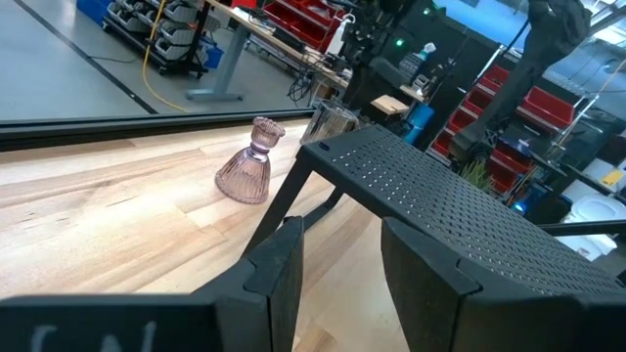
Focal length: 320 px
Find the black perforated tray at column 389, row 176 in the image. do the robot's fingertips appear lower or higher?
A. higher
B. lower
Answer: B.
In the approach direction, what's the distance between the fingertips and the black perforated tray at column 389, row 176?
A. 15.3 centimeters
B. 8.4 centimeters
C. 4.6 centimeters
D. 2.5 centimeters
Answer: A.
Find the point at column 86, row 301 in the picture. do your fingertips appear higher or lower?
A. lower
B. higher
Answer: B.
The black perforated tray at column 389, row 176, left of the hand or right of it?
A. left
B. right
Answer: B.
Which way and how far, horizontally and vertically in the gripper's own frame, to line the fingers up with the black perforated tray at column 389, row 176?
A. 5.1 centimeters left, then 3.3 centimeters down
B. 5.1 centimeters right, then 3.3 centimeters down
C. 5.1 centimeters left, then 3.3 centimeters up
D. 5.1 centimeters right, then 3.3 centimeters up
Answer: B.
